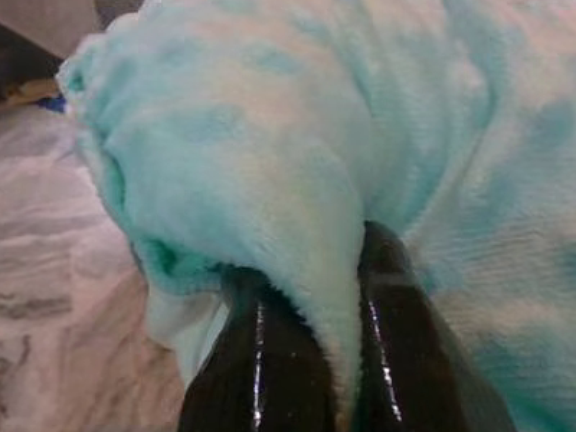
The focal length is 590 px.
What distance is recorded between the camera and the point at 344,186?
84mm

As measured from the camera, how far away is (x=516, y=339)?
90 mm

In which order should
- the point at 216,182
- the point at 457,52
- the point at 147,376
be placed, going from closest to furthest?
1. the point at 216,182
2. the point at 457,52
3. the point at 147,376

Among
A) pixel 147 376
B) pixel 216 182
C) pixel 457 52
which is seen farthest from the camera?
pixel 147 376

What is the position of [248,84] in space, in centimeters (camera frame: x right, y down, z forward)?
(-0.6, -2.1, 9.4)

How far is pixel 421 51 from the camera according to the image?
12.3 centimetres

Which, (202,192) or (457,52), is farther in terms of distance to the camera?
(457,52)

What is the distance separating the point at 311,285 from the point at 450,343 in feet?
0.056

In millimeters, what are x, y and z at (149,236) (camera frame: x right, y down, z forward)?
(-22, 3, 92)

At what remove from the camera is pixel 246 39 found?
0.108 meters

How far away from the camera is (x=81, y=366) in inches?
40.92

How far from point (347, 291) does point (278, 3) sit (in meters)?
0.078

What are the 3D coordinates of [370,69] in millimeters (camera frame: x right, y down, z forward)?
(16, -29, 116)

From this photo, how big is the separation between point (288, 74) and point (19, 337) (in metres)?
1.172

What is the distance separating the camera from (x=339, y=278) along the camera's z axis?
70 mm

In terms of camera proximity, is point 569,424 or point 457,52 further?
point 457,52

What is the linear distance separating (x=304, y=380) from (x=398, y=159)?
0.058 metres

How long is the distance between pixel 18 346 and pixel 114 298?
20.6 cm

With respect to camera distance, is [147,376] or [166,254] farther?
[147,376]

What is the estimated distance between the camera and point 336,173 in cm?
8.3

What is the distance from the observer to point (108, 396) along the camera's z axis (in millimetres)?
974

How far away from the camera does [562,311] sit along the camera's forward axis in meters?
0.091
